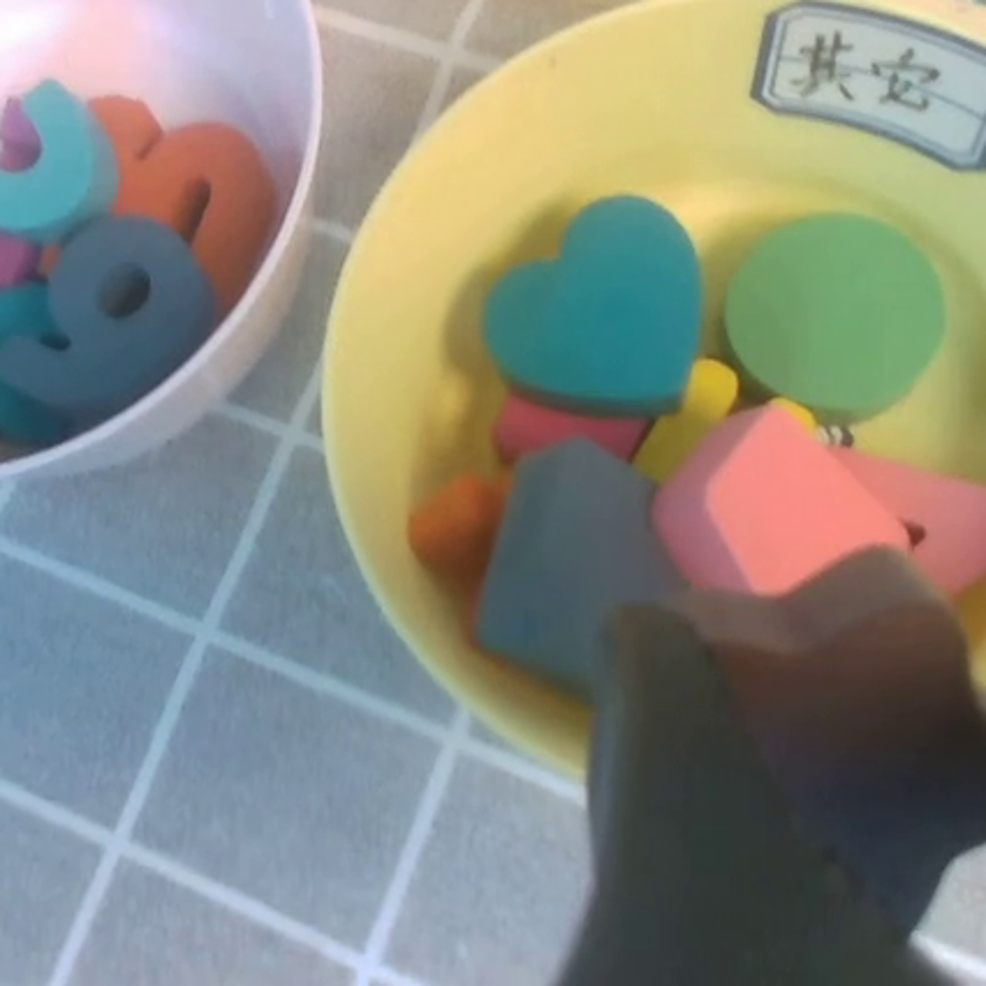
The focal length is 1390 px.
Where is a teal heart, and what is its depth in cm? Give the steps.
Pixel: (602, 302)
Endpoints: (487, 306), (700, 306)
Size in the image = 700 - 487 = 213 px
Physical size ≈ 3.3 cm
Depth = focal length × physical size / size in the image = 1390 × 3.3 / 213 = 21.5 cm
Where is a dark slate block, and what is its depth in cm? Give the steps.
Pixel: (556, 556)
Endpoints: (528, 667), (629, 466)
Size in the image = √((629 - 528)² + (667 - 466)²) = 225 px
Physical size ≈ 3.4 cm
Depth = focal length × physical size / size in the image = 1390 × 3.4 / 225 = 21.0 cm
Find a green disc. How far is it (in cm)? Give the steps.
Pixel: (834, 313)
Endpoints: (749, 250), (923, 372)
Size in the image = √((923 - 749)² + (372 - 250)²) = 213 px
Physical size ≈ 3.3 cm
Depth = focal length × physical size / size in the image = 1390 × 3.3 / 213 = 21.5 cm
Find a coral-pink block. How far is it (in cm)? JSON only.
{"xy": [764, 512], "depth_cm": 20.1}
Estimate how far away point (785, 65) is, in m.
0.218
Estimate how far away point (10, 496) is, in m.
0.265
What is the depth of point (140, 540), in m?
0.257
